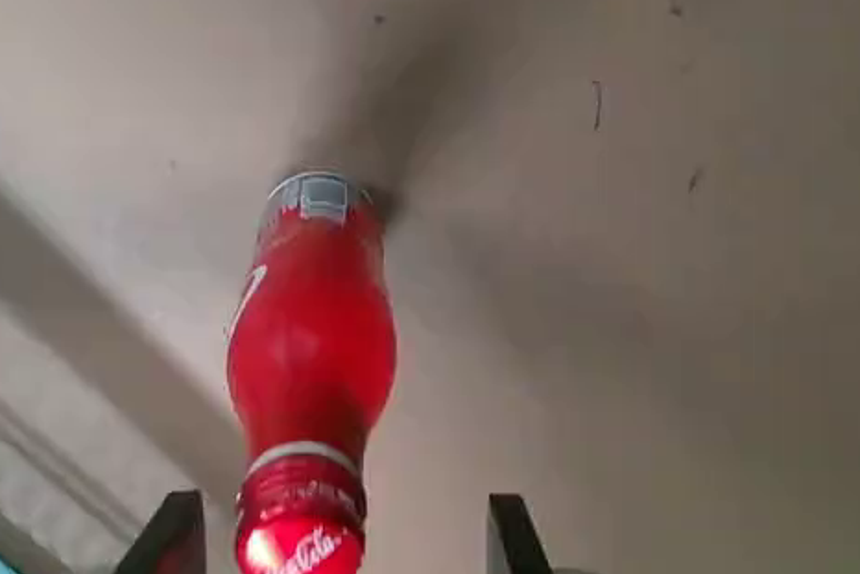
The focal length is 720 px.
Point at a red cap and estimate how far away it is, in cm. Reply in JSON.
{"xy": [299, 552], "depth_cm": 14.7}
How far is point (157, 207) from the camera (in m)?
0.308
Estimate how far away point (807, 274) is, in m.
0.343
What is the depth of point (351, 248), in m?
0.241
